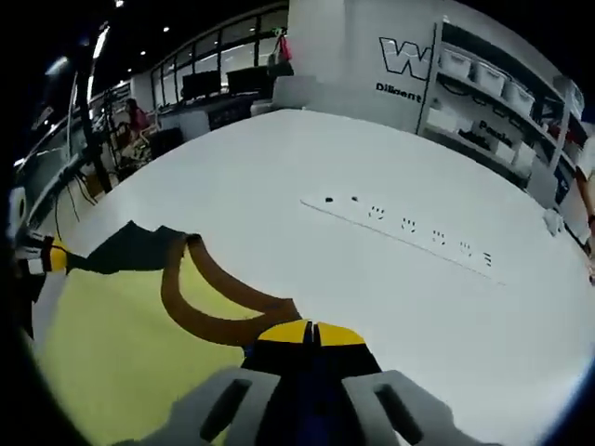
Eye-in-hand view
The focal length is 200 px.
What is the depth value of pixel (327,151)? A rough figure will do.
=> 361 millimetres
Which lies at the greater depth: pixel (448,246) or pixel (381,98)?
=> Pixel (381,98)
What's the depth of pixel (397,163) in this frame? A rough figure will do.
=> 352 millimetres
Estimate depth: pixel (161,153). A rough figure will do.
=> 1637 millimetres
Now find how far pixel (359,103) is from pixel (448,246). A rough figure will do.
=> 777 millimetres
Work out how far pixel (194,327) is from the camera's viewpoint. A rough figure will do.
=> 118 millimetres
